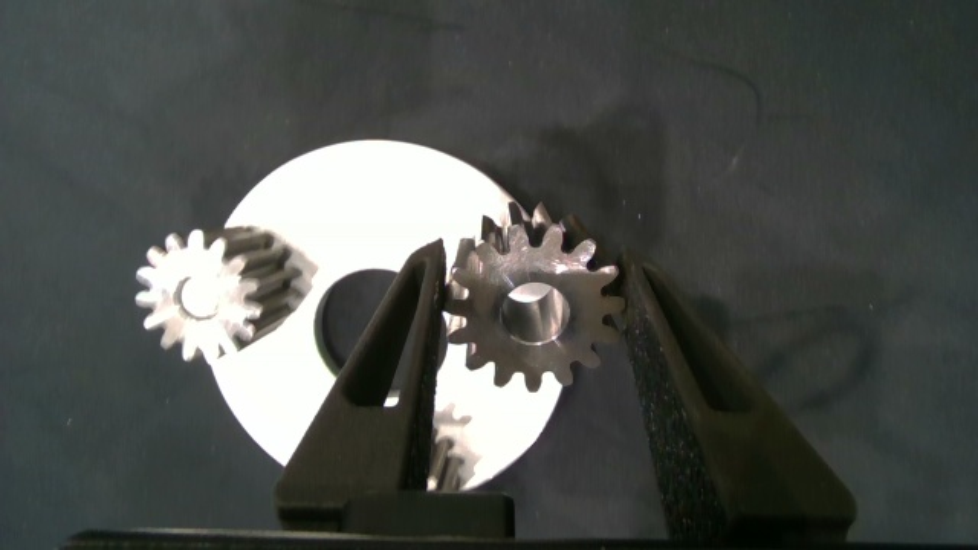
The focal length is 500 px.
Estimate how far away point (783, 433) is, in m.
0.07
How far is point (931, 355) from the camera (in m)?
0.18
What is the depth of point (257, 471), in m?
0.21
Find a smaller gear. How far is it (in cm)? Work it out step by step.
Pixel: (534, 313)
Edges: (459, 253), (592, 346)
Span in the image = √((592 − 459)² + (346 − 253)²) = 162 px
True span ≈ 3.7 cm
Distance from the camera = focal length × true span ÷ span in the image = 500 × 3.7 ÷ 162 = 11.4 cm
